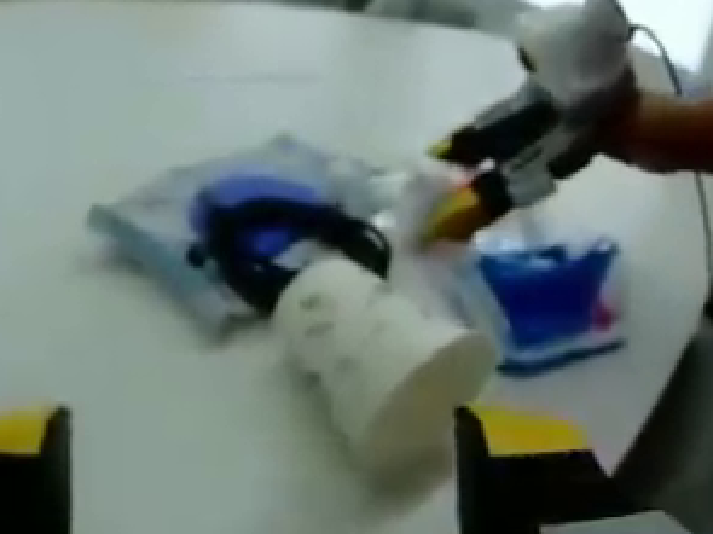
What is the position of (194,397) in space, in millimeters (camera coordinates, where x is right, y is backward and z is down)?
(-70, -215, 60)

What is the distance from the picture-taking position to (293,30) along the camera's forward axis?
3.220ft

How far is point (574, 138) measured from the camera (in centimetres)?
31.8

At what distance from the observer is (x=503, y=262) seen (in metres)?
0.312

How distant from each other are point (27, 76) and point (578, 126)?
21.82 inches

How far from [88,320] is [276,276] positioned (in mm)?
100

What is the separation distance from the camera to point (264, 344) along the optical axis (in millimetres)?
255

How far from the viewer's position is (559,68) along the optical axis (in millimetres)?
293

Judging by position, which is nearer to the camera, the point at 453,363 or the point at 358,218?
the point at 453,363

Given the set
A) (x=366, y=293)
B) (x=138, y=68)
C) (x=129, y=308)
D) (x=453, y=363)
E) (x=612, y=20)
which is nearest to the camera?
(x=453, y=363)

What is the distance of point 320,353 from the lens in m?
0.210

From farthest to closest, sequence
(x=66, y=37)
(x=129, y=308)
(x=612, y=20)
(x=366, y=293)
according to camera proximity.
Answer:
(x=66, y=37)
(x=612, y=20)
(x=129, y=308)
(x=366, y=293)

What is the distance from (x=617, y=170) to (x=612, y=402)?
546 mm

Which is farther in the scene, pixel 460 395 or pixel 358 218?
pixel 358 218

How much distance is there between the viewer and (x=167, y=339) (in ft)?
0.776

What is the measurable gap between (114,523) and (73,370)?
0.078 meters

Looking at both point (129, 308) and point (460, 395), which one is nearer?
point (460, 395)

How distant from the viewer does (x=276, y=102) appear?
0.561 m

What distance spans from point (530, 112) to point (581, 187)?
0.901 feet

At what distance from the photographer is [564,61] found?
0.289 metres

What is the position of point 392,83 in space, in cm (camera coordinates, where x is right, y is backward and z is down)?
(6.3, -76.4, -28.3)

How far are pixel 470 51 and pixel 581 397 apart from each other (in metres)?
1.240

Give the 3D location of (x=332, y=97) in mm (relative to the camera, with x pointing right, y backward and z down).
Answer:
(-27, -630, -215)
